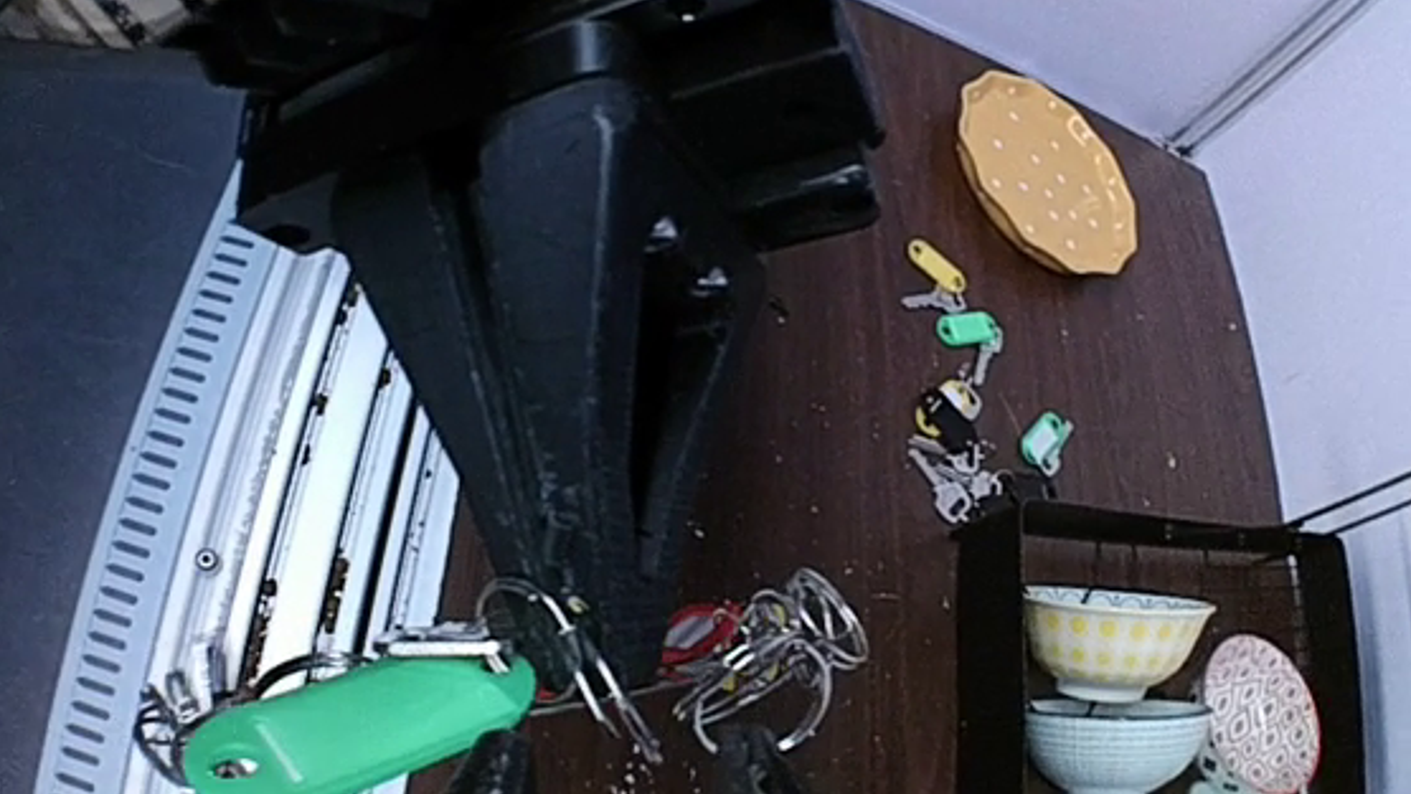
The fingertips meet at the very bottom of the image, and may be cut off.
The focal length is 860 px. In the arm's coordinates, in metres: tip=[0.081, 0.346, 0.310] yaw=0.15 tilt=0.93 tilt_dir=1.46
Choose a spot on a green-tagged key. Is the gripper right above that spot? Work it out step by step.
Green-tagged key: at (277, 757)
Going straight down, the gripper lands at: (403, 729)
Offset right in the image ≈ -0.040 m
Offset up in the image ≈ 0.000 m
Image right, in the arm's axes = (cos(yaw), sin(yaw)) = (cos(0.15), sin(0.15)) = (0.989, 0.149)
Image up, in the arm's axes = (-sin(yaw), cos(yaw)) = (-0.149, 0.989)
Move = offset right × image right + offset up × image up = -0.040 × (0.989, 0.149) + 0.000 × (-0.149, 0.989) = (-0.040, -0.006) m
New position = tip + move = (0.081, 0.346) + (-0.040, -0.006) = (0.041, 0.340) m
Distance to move = √((-0.040)² + (-0.006)²) = 0.040 m
Lined up (within 0.02 m)? 0.040 ≥ 0.02, so no
